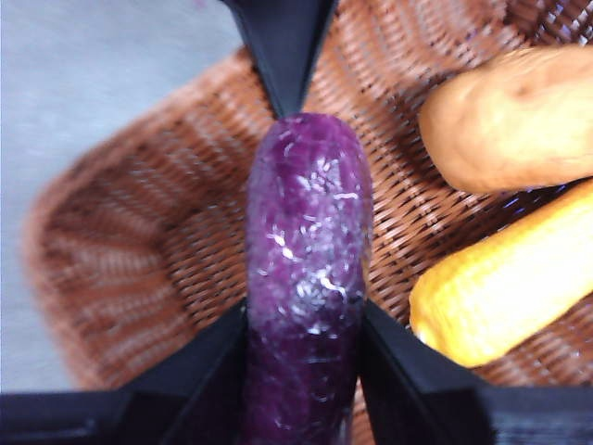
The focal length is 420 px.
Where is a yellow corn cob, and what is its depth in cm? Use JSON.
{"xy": [505, 279], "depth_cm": 19.4}
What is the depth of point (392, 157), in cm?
23.0
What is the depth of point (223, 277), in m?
0.230
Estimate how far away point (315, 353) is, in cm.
9.5
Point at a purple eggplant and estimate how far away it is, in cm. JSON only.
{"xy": [306, 279], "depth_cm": 9.3}
